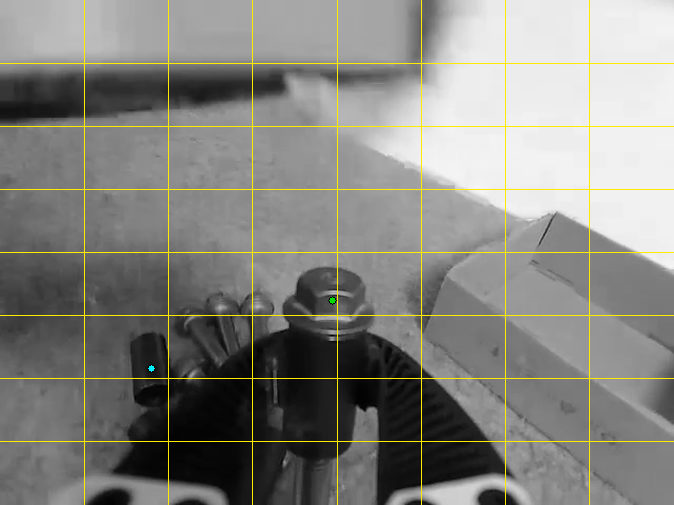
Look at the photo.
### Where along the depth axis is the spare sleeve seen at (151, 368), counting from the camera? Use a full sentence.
From the lens, the spare sleeve seen at (151, 368) is about 9.1 in away.

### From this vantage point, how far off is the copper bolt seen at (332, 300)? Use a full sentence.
The camera is separated from the copper bolt seen at (332, 300) by 3.8 in.

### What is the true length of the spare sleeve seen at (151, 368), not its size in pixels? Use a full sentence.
In the real world, the longest dimension of the spare sleeve seen at (151, 368) is about 1.5 in.

